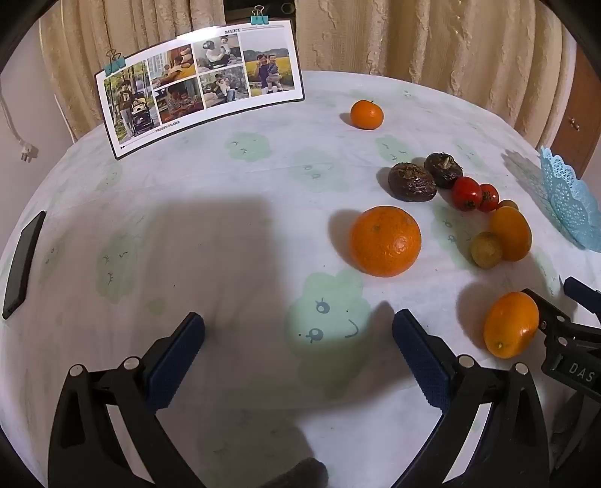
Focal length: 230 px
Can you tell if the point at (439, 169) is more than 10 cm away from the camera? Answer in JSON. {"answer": true}
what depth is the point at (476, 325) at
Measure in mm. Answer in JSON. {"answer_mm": 104}
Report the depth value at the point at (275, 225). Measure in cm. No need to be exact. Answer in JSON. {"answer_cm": 15}
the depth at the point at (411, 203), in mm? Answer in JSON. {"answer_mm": 163}
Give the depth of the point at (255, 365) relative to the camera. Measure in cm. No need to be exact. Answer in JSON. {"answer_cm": 10}
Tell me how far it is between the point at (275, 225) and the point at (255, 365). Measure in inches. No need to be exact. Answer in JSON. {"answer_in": 3}
